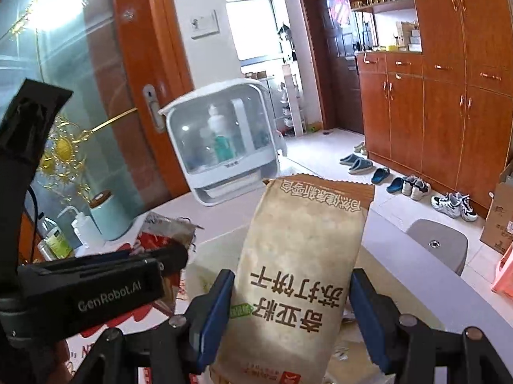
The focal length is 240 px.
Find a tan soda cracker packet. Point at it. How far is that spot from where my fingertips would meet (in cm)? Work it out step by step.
Where the fingertips would meet: at (293, 276), depth ≈ 12.9 cm
Tan soda cracker packet: at (303, 278), depth ≈ 10.2 cm
Ahead = object depth - fingertip depth = 10.2 - 12.9 = -2.7 cm
Right of the fingertips ≈ 0.4 cm
Down from the fingertips ≈ -0.7 cm
Straight-line distance = √(ahead² + right² + down²) = √((-2.7)² + 0.4² + (-0.7)²) = 2.8 cm
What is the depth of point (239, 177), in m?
0.616
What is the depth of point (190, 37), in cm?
52.0
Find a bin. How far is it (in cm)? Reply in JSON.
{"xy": [208, 255], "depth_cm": 37.7}
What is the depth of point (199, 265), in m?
0.374
